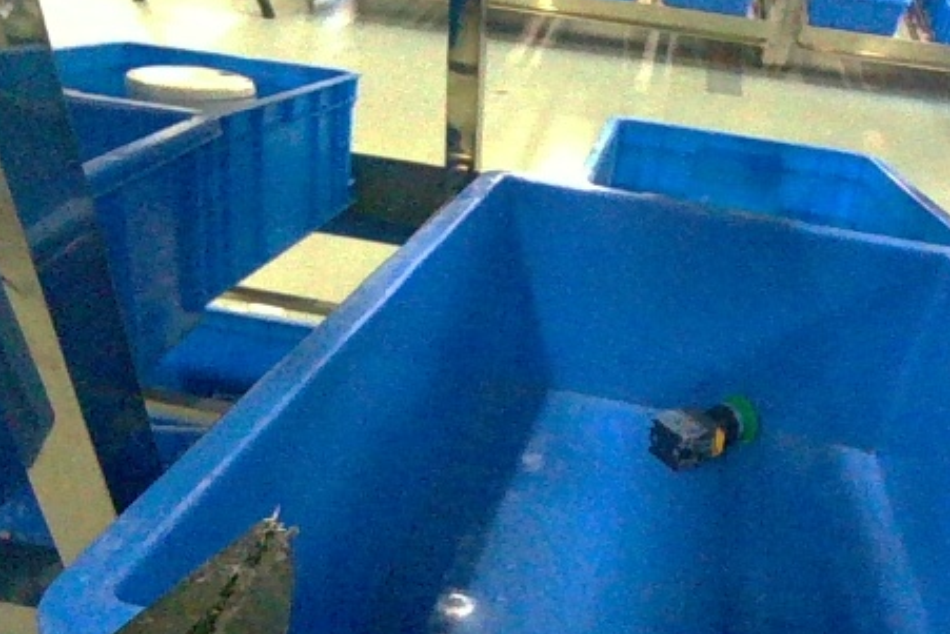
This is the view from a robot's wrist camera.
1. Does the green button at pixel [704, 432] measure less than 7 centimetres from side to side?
Yep
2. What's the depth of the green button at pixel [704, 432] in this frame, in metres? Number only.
0.603
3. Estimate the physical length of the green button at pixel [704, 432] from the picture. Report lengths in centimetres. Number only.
8.7
